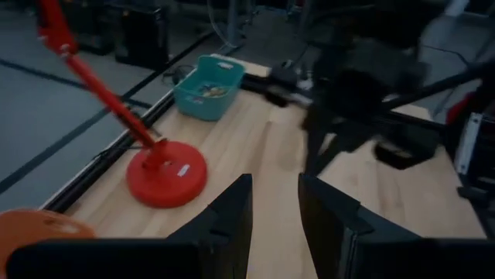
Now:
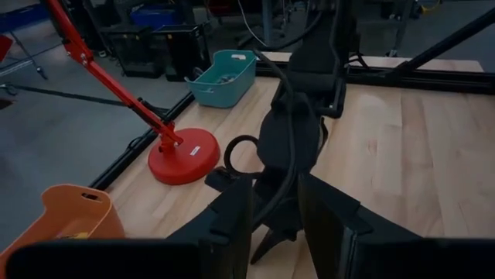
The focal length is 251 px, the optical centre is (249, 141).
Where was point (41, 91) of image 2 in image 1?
out of view
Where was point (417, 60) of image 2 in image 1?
[390, 103]
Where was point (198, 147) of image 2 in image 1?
[187, 166]
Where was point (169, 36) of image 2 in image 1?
[125, 13]
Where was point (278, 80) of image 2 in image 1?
[260, 96]
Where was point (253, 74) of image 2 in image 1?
[238, 86]
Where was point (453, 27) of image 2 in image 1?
hidden
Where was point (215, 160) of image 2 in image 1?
[204, 181]
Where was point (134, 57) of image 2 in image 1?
[77, 27]
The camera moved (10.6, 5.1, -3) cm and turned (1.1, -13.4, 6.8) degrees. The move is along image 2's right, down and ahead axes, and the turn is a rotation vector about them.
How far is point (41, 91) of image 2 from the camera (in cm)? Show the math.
In image 1: out of view, so can't triangulate
Depth ≈ 297.4 cm
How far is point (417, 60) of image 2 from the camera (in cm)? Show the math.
In image 1: (390, 103)
Lens distortion: small
Without the rotation = (390, 103) rotated by (-1.1, 13.4, -6.8) degrees = (473, 78)
Disparity in x = 473 − 417 = 56 px
Pixels from centre = 473 − 249 = 224 px
Depth = (focal length × move right − pixels from centre × move ahead) / disparity = (251 × 10.6 − 224 × (-3)) / 56 = (2660.6 − (-672)) / 56 = 3332.6 / 56 = 59.5 cm
